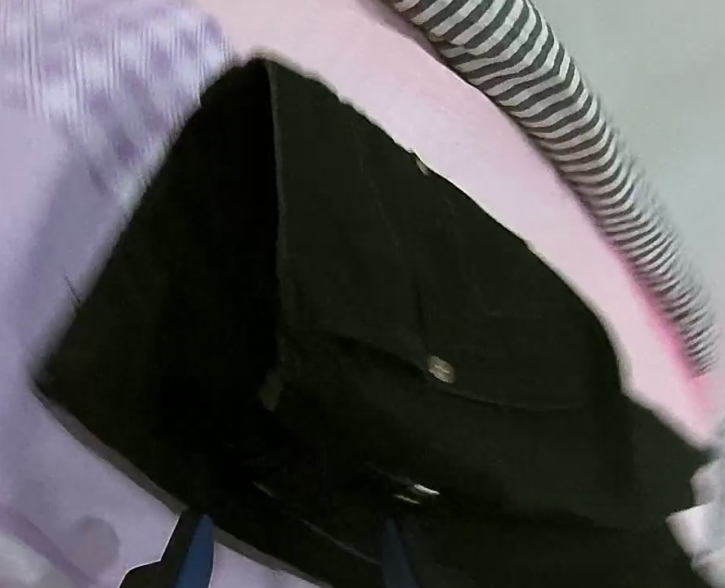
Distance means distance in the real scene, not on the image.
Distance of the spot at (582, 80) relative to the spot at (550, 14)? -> 155 mm.
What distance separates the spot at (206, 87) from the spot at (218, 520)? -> 197 mm.
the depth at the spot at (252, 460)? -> 170 mm.
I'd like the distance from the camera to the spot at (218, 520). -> 157 mm.
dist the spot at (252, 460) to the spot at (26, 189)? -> 130 mm.
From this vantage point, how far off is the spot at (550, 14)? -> 530 mm.
